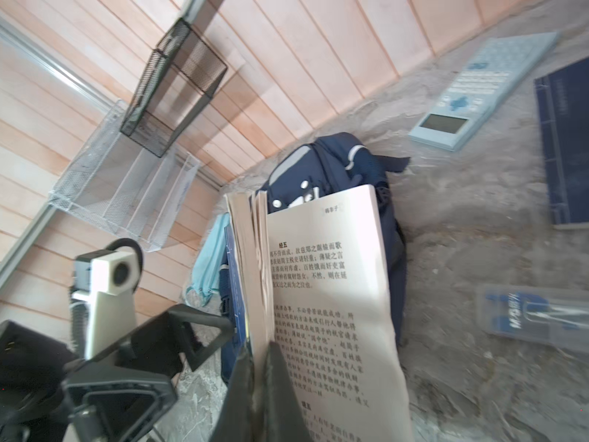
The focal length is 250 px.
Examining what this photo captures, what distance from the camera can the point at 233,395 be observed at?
0.07 metres

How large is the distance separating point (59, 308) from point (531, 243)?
0.93 metres

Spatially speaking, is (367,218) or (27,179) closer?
(367,218)

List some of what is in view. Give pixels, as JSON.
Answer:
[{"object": "clear case", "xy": [550, 318]}]

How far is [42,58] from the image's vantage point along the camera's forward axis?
0.60 m

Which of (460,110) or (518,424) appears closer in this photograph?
(518,424)

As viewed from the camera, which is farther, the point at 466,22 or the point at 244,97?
the point at 244,97

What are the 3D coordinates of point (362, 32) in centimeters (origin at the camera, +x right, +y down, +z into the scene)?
(12.7, -34.8, 50.5)

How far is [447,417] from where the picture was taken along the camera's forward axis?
0.26m

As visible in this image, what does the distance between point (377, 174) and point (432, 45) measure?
324 mm

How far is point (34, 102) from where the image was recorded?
0.60 meters

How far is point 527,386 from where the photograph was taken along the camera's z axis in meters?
0.24

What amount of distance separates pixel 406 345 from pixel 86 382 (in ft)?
0.99

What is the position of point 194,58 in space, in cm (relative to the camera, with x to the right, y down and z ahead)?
(-25.7, -39.2, 59.5)

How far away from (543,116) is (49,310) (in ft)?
3.31

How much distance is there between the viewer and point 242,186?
833 millimetres

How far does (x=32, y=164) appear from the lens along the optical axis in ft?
1.90

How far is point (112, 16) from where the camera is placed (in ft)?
1.72
